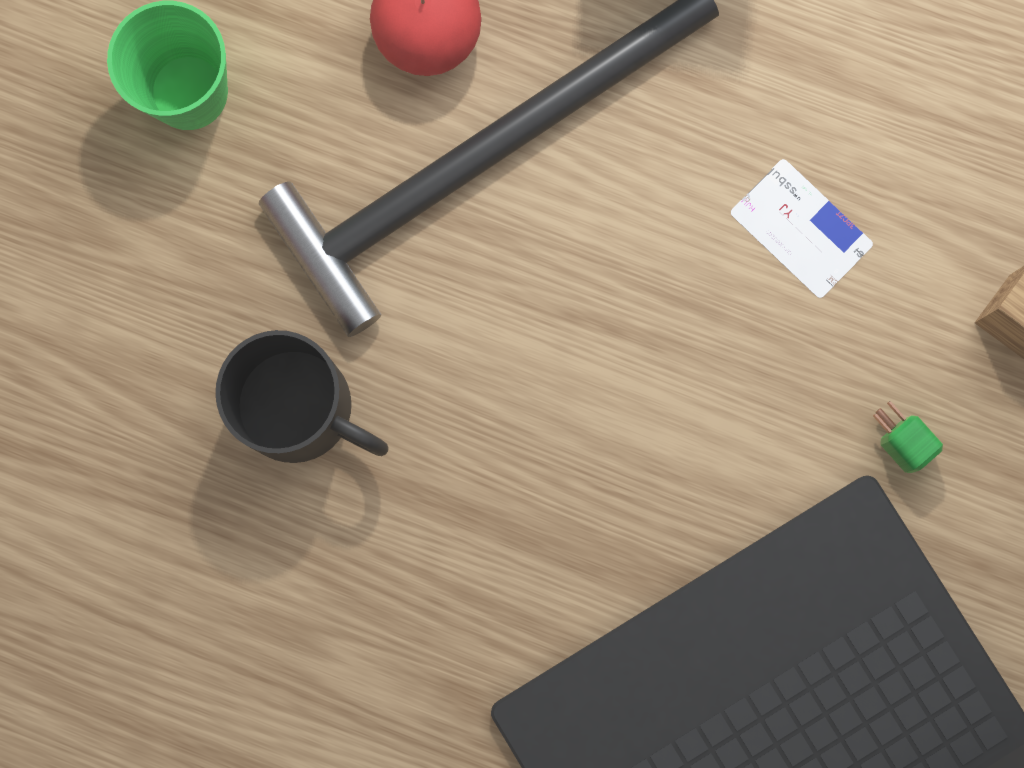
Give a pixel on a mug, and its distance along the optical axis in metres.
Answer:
(287, 399), 1.170 metres

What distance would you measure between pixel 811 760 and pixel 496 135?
46.3 cm

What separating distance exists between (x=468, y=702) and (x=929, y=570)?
1.041 feet

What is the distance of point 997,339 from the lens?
1177 mm

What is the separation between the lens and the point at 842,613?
114.4cm

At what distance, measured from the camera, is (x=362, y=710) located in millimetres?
1149

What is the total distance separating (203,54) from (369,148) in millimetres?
130

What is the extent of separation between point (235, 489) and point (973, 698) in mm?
507

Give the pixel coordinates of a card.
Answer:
(801, 228)

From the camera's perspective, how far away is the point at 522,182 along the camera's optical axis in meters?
1.192

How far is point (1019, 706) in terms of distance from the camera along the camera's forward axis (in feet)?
3.733

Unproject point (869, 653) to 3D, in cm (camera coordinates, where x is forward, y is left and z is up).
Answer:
(114.1, -23.5, -17.7)

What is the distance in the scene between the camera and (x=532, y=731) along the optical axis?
3.726 feet

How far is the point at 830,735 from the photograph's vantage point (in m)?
1.134

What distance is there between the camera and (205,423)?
3.847 feet

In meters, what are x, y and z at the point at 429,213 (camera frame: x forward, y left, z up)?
(1.190, 0.057, 0.117)
